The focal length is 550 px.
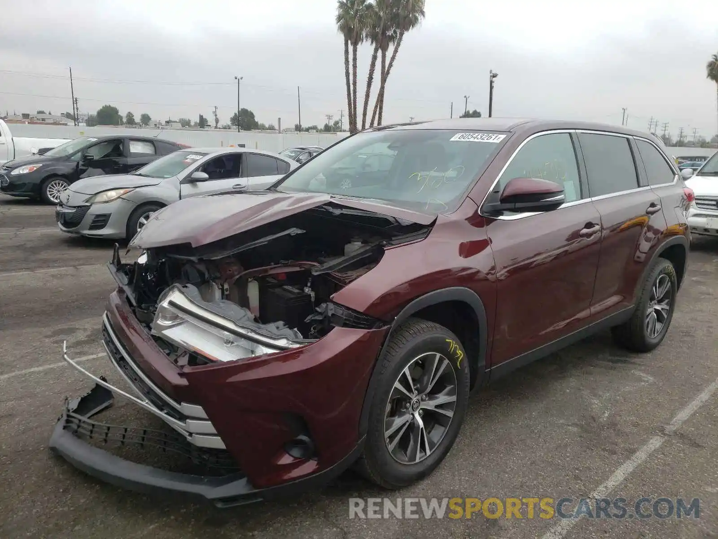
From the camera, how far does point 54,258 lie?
7434 mm

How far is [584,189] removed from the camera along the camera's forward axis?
12.1 ft

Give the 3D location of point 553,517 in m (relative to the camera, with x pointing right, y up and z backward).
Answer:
(0.90, -1.14, -2.53)

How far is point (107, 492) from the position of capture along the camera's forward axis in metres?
2.57

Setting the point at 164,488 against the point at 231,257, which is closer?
the point at 164,488

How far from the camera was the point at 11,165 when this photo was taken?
12.6m

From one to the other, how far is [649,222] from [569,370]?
4.18 feet

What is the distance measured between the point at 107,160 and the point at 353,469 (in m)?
11.5

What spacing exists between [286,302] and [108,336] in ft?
3.33

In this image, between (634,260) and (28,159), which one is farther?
(28,159)

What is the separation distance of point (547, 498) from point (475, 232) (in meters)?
1.35

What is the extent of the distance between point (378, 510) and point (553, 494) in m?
0.88

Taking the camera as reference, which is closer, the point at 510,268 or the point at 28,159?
the point at 510,268

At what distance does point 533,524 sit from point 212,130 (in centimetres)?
5012

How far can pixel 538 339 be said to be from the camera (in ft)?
10.8

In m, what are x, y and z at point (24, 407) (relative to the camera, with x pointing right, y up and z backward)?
(-2.04, -0.84, -3.35)

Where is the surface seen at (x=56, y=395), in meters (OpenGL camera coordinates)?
(-1.93, -0.80, -3.50)

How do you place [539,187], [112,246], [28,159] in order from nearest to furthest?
[539,187] < [112,246] < [28,159]

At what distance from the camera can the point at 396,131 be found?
3879 mm

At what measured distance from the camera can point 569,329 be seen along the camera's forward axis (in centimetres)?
355

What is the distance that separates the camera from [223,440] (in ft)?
6.91

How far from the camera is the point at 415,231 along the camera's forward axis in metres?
2.70

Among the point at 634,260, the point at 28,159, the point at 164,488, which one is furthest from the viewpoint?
the point at 28,159
